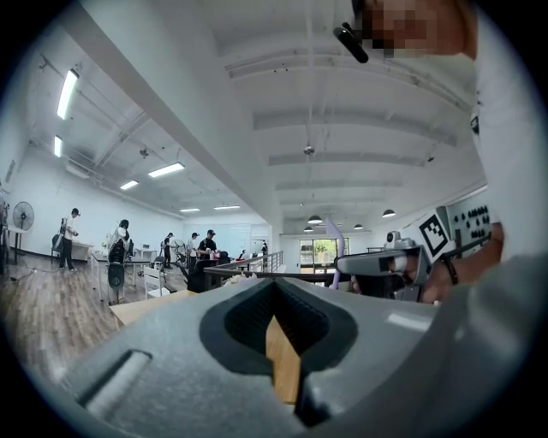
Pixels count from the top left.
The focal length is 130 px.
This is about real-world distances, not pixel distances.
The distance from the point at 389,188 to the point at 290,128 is 546.1 centimetres.
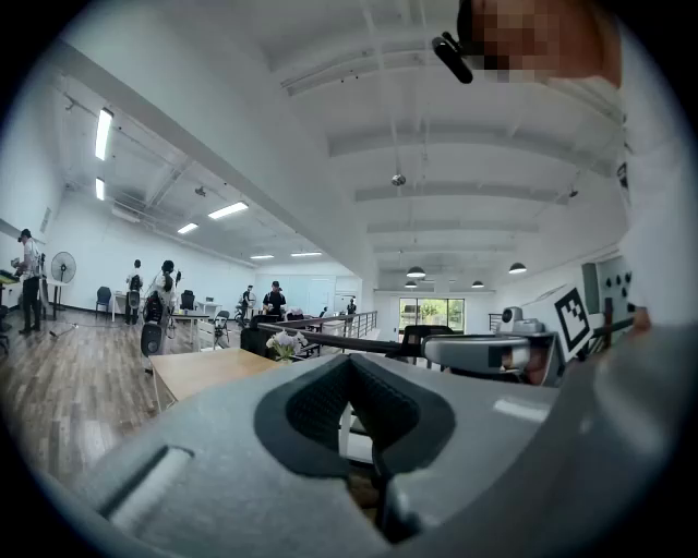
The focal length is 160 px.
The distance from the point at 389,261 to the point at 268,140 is 579.9 centimetres.
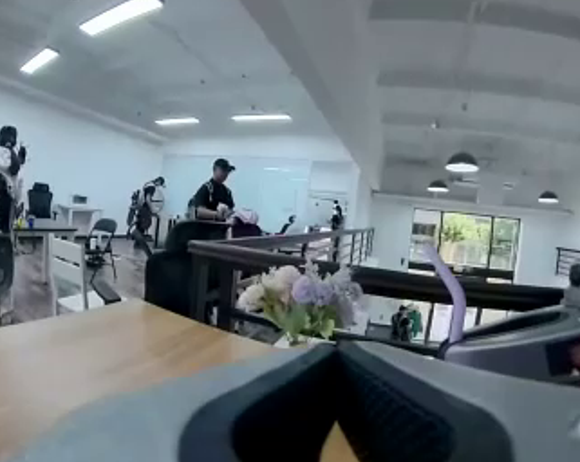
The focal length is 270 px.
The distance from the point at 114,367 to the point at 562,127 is 720.6 centimetres.
